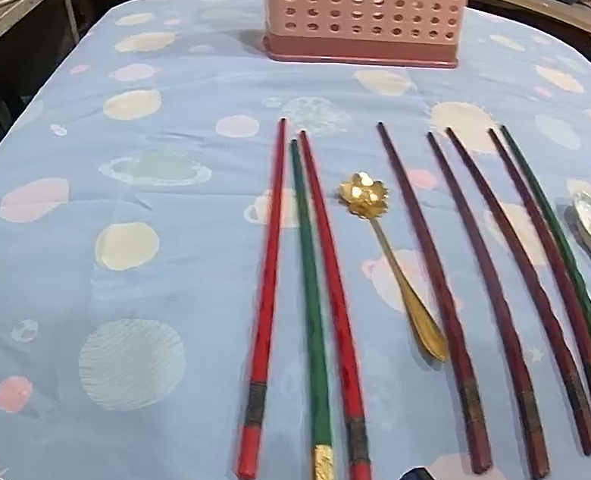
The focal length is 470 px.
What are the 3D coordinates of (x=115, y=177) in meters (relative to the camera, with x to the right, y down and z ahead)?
(-0.110, -0.042, 0.275)

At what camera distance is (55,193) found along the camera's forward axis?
0.864 ft

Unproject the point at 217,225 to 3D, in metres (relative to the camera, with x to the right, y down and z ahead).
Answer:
(-0.042, -0.008, 0.248)

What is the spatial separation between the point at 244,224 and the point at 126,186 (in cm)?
8.0

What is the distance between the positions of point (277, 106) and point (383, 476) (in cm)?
26.2

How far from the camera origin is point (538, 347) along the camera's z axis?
210 mm

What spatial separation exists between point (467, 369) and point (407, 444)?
46mm

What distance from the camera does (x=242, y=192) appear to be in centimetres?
26.8

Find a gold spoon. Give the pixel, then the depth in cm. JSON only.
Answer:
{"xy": [398, 272], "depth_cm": 23.4}

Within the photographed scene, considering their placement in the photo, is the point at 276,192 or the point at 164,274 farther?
the point at 276,192

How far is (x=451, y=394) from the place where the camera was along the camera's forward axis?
0.620 feet

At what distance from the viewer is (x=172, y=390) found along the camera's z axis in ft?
0.590

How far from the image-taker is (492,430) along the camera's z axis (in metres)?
0.178

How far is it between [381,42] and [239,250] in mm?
271

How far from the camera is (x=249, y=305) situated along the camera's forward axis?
21.4 centimetres

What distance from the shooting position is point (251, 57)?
40.4 centimetres

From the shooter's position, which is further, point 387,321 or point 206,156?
point 206,156

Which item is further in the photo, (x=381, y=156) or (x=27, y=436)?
(x=381, y=156)
